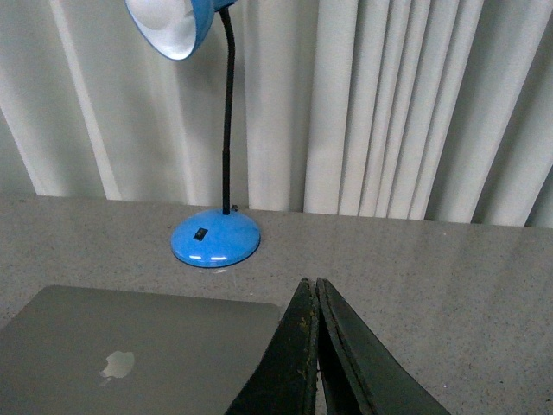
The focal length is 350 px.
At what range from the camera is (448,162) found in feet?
1.90

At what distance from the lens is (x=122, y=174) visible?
63.2cm

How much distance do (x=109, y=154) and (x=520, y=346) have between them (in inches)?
25.92

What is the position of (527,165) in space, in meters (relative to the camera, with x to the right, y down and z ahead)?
(0.396, -0.073, 0.539)

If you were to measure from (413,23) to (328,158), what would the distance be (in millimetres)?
217

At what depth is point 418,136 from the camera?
1.708 ft

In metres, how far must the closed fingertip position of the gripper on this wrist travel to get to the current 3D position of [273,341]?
0.03

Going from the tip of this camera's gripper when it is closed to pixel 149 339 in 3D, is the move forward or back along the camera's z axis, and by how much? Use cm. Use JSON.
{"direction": "forward", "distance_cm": 27.9}

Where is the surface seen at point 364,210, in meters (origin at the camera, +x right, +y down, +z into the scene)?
(0.155, -0.002, 0.612)

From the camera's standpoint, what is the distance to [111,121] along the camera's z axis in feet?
1.89

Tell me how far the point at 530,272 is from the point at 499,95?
0.26m

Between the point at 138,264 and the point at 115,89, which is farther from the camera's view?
the point at 115,89

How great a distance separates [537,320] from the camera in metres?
0.42

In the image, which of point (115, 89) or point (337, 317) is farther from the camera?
point (115, 89)

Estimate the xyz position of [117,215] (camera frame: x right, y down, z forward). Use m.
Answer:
(-0.286, 0.007, 0.612)

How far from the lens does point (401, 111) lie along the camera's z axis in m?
0.50

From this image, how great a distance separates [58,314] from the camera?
410mm

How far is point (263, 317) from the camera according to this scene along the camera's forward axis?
0.41 metres

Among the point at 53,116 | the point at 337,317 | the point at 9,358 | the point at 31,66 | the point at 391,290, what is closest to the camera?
the point at 337,317

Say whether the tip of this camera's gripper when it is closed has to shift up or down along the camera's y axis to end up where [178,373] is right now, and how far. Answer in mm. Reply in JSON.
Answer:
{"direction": "down", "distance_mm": 141}

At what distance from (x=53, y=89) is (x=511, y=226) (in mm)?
828

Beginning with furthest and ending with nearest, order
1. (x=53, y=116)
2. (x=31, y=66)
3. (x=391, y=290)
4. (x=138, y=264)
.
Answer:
1. (x=53, y=116)
2. (x=31, y=66)
3. (x=138, y=264)
4. (x=391, y=290)

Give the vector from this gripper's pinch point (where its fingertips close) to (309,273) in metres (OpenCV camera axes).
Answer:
(0.038, 0.065, 0.385)

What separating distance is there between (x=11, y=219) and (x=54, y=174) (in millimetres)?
110

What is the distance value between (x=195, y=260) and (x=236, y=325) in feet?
0.43

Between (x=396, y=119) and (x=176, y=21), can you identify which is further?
(x=396, y=119)

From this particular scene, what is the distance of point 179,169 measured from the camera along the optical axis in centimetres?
62.8
